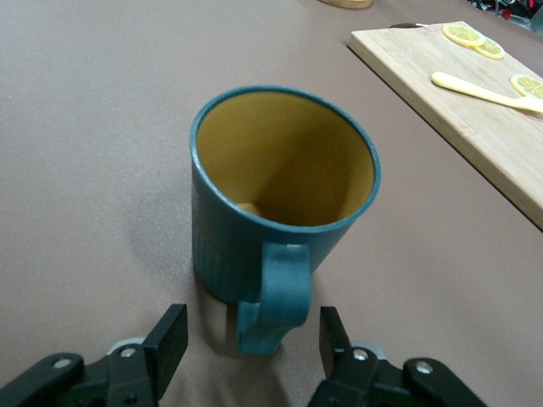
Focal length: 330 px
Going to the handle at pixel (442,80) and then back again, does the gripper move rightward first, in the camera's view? yes
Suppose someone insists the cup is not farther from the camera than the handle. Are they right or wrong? right
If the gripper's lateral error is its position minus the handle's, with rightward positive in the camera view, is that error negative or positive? negative
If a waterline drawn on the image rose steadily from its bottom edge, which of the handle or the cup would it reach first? the cup
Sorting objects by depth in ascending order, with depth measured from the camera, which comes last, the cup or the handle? the handle
